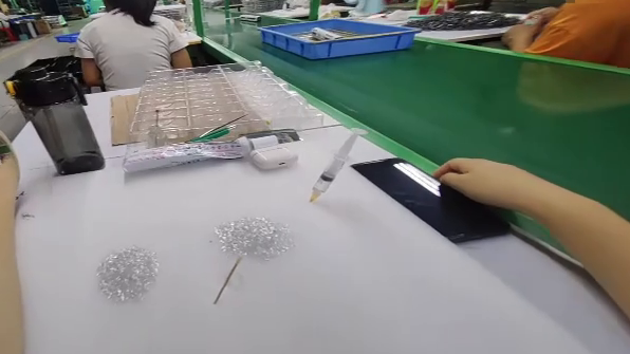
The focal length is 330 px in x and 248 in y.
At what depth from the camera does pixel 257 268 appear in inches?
11.66

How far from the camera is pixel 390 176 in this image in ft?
1.470

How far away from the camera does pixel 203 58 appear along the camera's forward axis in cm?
166.2

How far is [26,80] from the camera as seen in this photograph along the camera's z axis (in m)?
0.299

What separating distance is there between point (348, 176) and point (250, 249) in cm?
18.0

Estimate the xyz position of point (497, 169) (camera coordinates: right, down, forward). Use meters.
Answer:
(0.161, -0.014, 0.406)

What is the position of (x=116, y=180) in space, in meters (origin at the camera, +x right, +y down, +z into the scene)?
(-0.257, 0.012, 0.395)

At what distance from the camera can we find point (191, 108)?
60.1 centimetres

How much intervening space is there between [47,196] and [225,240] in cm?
24.7

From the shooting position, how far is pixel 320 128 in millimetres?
598

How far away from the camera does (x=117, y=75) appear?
1131 mm

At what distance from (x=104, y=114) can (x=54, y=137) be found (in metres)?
0.286

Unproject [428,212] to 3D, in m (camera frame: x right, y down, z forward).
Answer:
(0.104, 0.044, 0.411)

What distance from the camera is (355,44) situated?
3.675 ft

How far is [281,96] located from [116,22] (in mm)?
944

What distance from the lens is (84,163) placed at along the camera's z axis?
422mm
